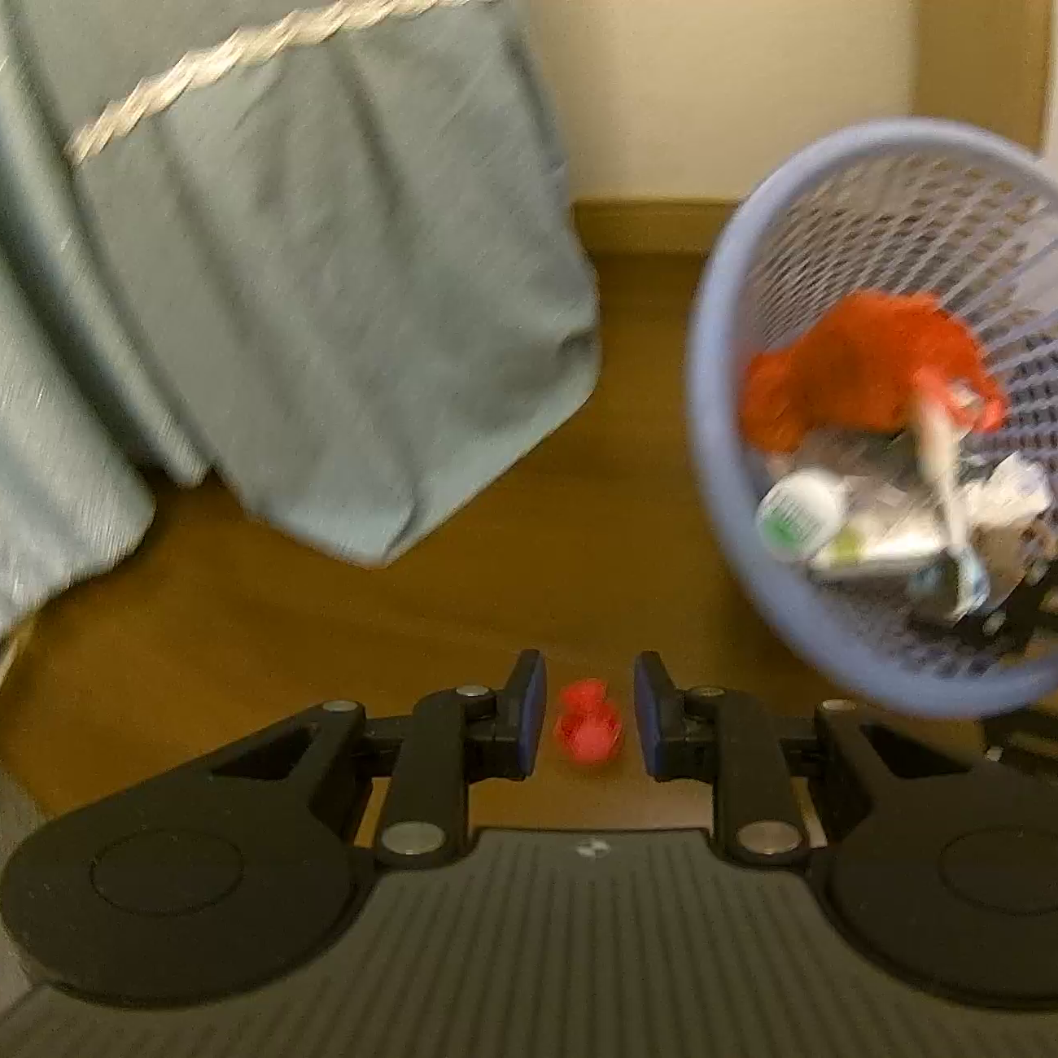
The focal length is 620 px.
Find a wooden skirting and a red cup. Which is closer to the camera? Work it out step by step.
Wooden skirting: pixel (649, 220), depth ≈ 63.4 cm
Red cup: pixel (588, 731), depth ≈ 29.8 cm
Depths: 29.8 < 63.4
Closer to the camera: red cup
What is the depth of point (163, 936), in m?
0.04
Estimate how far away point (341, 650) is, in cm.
35.1
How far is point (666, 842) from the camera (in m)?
0.06
